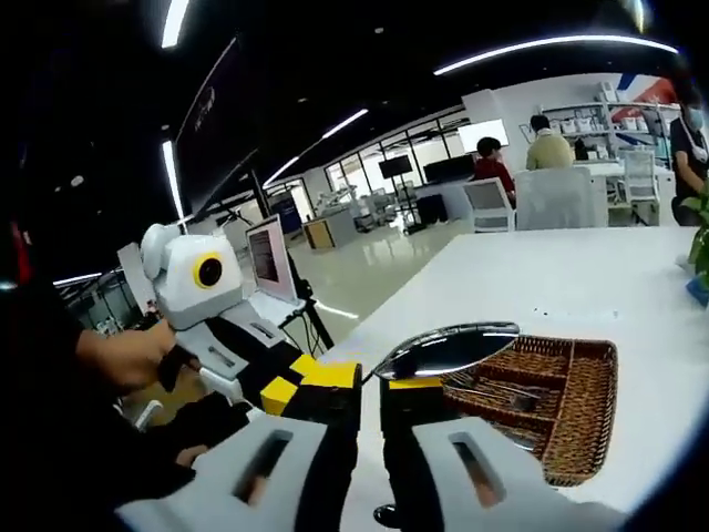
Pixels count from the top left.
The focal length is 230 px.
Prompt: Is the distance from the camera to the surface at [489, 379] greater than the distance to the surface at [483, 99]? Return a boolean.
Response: False

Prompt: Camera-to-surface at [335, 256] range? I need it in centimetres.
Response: 491.5 cm.

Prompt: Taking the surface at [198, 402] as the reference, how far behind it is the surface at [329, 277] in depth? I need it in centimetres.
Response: 318.4 cm.

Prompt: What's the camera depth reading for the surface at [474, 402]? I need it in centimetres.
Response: 28.3 cm.

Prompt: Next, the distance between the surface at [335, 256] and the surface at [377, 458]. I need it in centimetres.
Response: 470.2 cm.

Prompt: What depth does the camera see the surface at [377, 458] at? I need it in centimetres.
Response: 27.9 cm.

